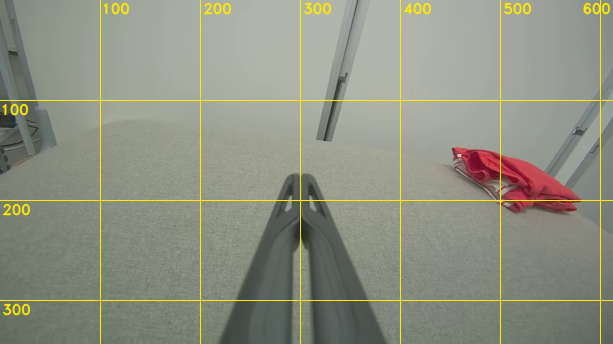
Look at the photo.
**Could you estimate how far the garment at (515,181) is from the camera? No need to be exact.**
roughly 42 cm

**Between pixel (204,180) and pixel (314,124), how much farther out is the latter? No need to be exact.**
roughly 56 cm

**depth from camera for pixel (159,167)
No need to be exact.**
roughly 34 cm

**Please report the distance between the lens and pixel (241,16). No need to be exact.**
roughly 71 cm

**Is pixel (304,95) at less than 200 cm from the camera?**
yes

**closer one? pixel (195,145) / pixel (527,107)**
pixel (195,145)

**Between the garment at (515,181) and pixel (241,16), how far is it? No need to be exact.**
roughly 82 cm

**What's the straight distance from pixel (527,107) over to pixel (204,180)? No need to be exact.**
roughly 122 cm

